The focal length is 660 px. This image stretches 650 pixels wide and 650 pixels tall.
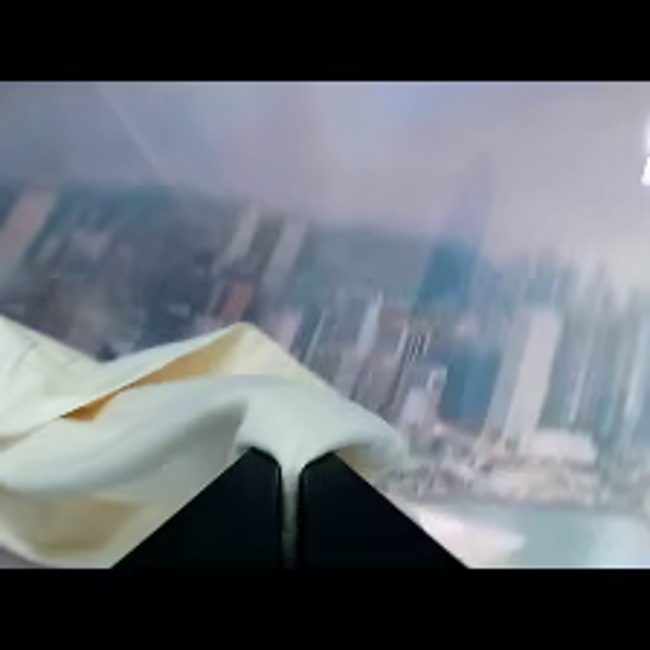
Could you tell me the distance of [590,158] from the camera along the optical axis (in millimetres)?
709

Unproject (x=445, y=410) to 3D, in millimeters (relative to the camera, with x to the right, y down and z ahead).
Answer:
(153, 46, 621)

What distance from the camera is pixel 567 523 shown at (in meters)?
0.534

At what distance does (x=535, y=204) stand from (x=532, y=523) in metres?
0.351

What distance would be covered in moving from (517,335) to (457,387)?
7.9 centimetres

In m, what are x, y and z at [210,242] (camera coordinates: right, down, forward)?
(-0.092, -0.152, 0.851)

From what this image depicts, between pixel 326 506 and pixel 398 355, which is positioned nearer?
pixel 326 506

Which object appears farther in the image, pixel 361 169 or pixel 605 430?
pixel 361 169

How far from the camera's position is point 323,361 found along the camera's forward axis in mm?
696

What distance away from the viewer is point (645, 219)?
2.166ft

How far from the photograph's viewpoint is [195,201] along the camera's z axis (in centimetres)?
90.3

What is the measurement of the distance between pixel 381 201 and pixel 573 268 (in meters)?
0.232

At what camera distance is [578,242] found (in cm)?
67.0

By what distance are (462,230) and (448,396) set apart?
20.4 centimetres

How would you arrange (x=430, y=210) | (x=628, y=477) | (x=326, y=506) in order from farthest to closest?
(x=430, y=210), (x=628, y=477), (x=326, y=506)

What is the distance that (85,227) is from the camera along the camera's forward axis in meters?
0.956

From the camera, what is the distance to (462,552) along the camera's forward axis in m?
0.551

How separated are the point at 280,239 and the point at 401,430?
1.005ft

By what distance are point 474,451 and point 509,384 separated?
74 mm

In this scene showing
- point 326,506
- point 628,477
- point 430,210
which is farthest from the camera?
point 430,210

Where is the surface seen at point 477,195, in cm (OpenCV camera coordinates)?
(21.6, -18.3, 73.7)

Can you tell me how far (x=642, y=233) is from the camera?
2.141 ft
